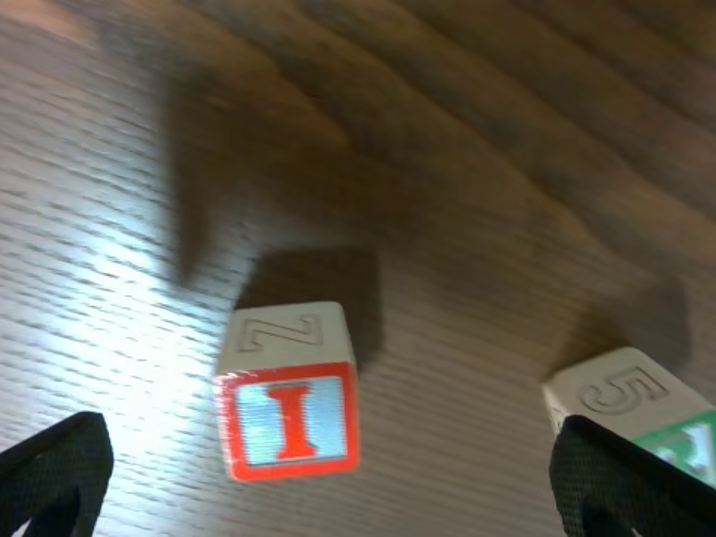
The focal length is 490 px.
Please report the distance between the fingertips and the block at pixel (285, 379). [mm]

15 mm

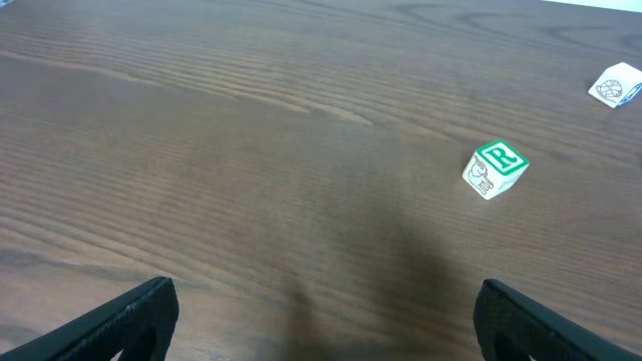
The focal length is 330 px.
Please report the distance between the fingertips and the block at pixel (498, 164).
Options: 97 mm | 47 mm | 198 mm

198 mm

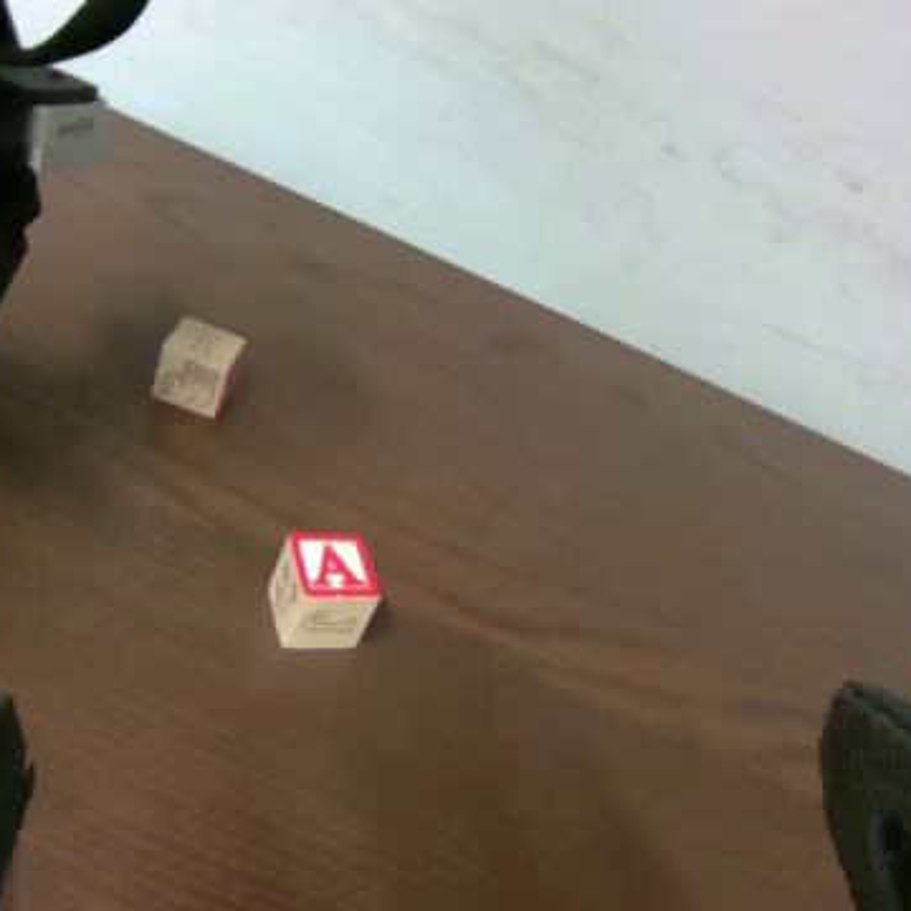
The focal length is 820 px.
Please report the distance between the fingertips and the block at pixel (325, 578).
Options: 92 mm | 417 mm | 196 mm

196 mm

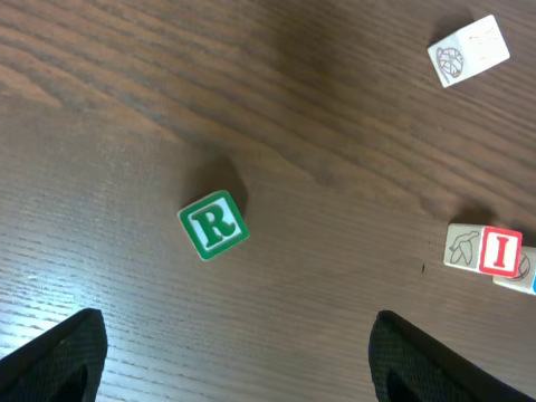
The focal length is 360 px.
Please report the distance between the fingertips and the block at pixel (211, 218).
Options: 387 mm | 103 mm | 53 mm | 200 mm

103 mm

